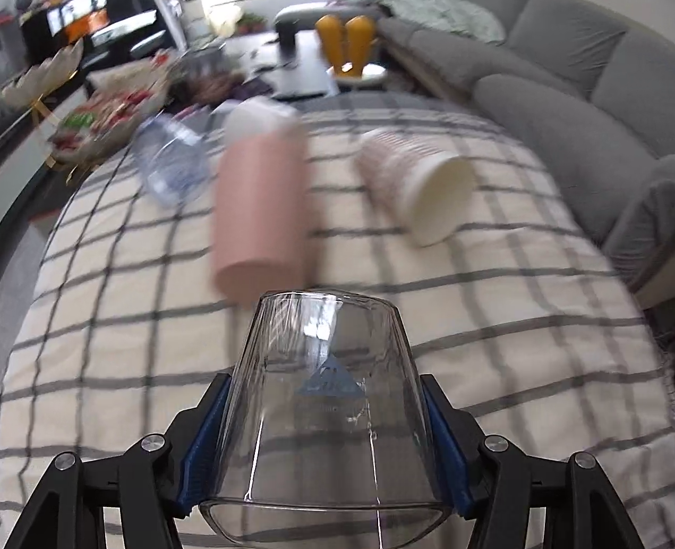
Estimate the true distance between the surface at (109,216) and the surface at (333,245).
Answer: 242mm.
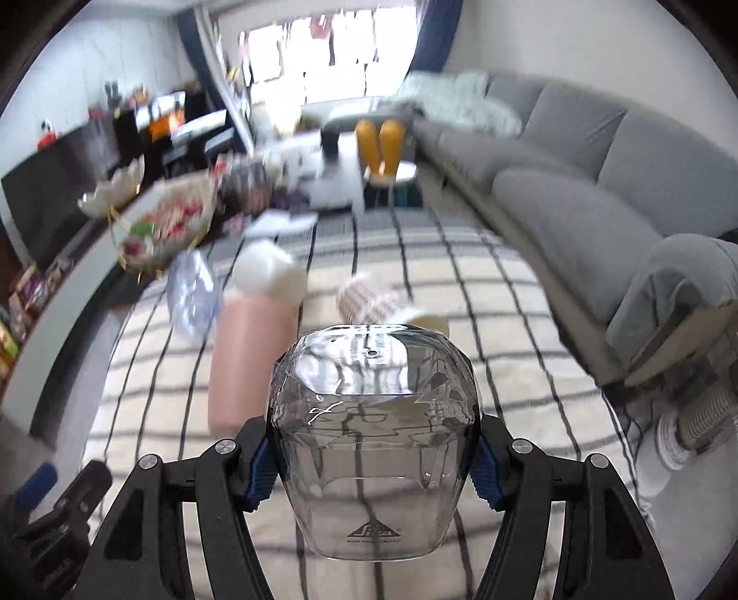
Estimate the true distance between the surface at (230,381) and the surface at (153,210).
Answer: 718mm.
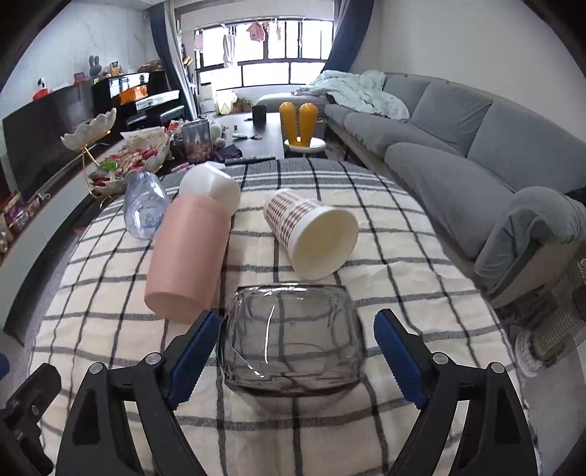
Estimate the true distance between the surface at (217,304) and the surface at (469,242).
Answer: 645mm.
